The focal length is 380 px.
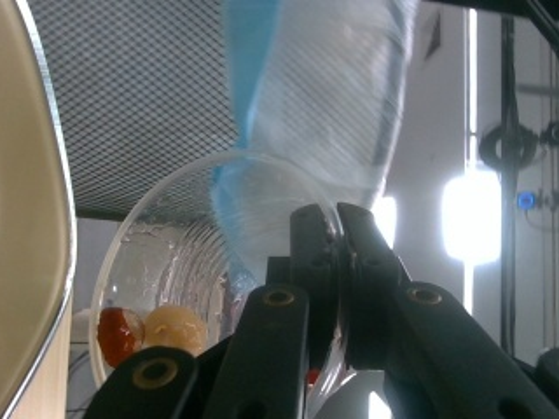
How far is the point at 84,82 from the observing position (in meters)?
0.174

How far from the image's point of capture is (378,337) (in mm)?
77

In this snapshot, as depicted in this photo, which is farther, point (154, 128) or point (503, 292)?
point (503, 292)

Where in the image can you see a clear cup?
(186,262)

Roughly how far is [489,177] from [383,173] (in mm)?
1070

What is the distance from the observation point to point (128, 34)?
16.8 centimetres

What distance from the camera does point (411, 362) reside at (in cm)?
6.1

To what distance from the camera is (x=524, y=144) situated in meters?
0.973

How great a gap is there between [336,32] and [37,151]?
0.123 meters

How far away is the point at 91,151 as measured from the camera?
0.628 ft

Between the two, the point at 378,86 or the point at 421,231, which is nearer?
the point at 378,86

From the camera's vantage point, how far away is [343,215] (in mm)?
102

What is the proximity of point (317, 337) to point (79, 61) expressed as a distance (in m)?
0.163

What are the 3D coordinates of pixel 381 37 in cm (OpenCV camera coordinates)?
(4.3, -7.2, 15.7)

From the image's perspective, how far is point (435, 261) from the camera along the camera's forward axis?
1330 mm

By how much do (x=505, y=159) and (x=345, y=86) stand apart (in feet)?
3.282

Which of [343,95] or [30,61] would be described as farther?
[343,95]

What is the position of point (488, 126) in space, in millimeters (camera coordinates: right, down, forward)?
(613, -244, 1089)
